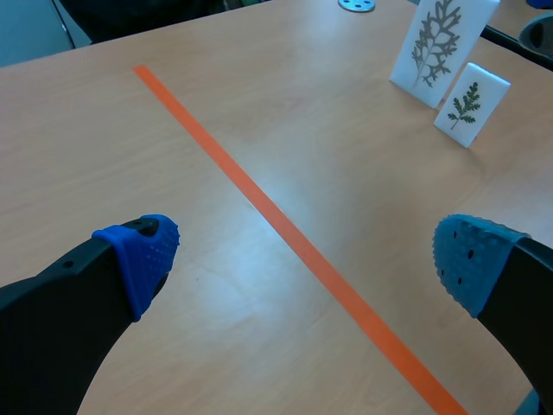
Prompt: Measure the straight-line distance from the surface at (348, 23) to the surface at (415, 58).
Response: 19.4 centimeters

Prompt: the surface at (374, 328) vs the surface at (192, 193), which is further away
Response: the surface at (192, 193)

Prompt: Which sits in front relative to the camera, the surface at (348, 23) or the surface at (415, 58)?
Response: the surface at (415, 58)

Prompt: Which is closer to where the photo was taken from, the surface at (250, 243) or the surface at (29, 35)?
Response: the surface at (250, 243)

